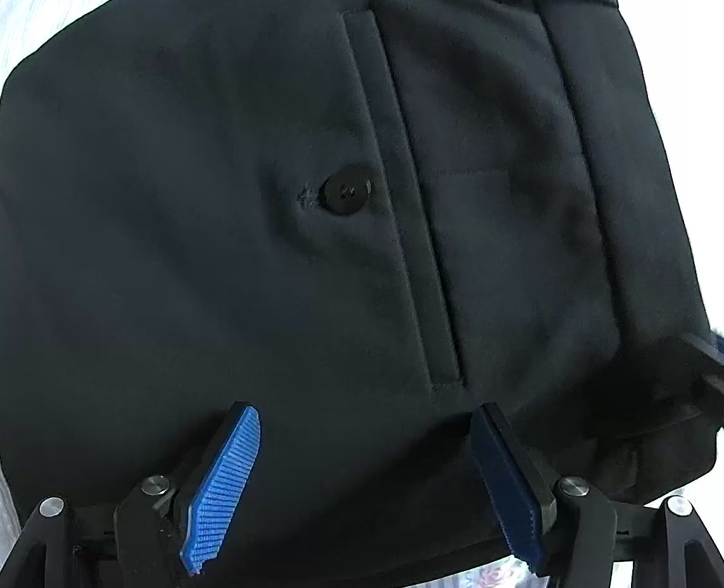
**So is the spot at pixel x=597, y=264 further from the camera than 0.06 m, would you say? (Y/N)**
Y

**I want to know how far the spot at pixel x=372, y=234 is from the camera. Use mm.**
It's roughly 119 mm from the lens.

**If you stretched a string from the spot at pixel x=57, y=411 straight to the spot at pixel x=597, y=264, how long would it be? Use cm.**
Best guess: 20.6 cm.

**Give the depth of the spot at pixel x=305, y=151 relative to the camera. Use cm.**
I'd say 11.8 cm.

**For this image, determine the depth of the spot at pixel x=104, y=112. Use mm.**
About 109 mm.

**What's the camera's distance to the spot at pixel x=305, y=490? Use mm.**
About 116 mm.

